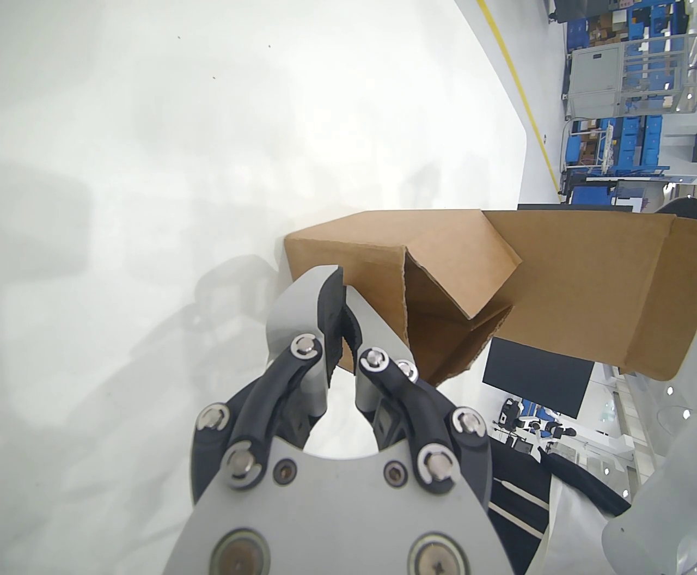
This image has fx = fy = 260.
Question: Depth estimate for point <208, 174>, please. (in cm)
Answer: 12.0cm

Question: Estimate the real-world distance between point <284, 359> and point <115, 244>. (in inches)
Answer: 3.4in

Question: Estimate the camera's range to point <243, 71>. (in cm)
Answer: 12.1cm

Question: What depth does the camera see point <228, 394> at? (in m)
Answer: 0.148m

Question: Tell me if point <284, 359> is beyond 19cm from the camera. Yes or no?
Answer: no

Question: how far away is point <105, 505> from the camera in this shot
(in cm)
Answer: 10.9cm

